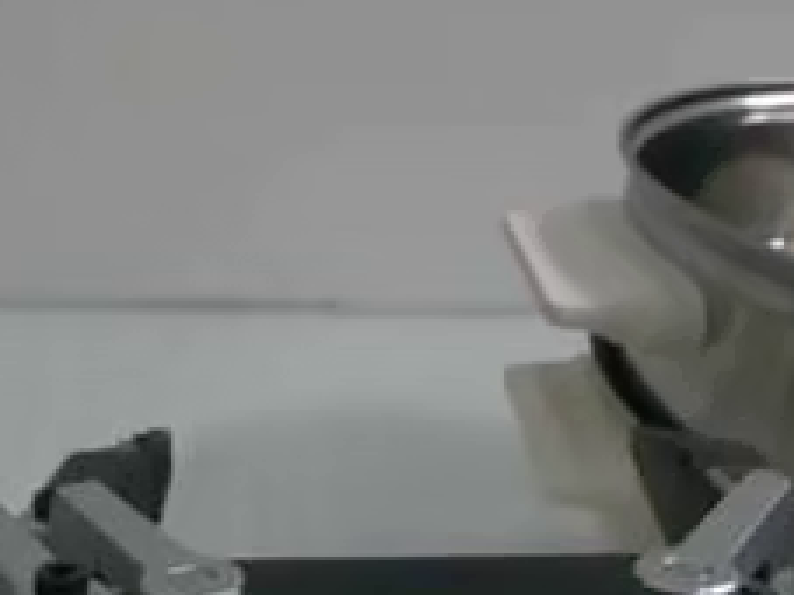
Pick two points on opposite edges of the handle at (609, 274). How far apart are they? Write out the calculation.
Physical size ≈ 4.6 cm
Edges: (526, 274), (683, 274)
Apparent size = 683 − 526 = 157 px
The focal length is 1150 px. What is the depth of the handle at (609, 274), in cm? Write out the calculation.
Depth = focal length × physical size ÷ apparent size = 1150 × 4.6 ÷ 157 = 33.7 cm
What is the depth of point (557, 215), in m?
0.390
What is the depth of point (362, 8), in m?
0.720
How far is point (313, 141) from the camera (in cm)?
74.5
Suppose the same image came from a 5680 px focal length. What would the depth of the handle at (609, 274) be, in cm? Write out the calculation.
Depth = focal length × physical size ÷ apparent size = 5680 × 4.6 ÷ 157 = 166.4 cm
